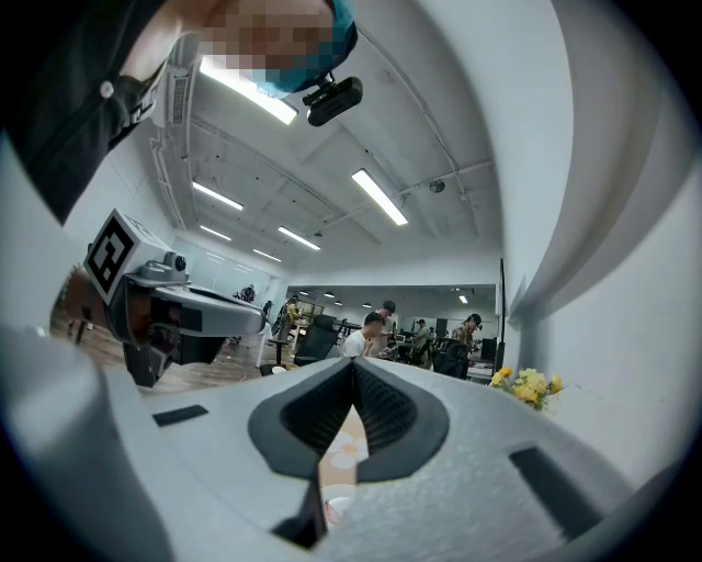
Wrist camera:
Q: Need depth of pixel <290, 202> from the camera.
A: 3.93 metres
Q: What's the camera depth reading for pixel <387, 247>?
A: 4.26 metres
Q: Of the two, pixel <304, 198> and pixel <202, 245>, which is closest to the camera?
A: pixel <304, 198>
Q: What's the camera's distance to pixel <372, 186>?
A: 1.96 metres
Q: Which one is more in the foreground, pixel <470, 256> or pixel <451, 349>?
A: pixel <451, 349>
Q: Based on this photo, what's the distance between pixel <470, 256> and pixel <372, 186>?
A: 2.20 metres
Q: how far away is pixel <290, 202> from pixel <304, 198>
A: 0.56 metres
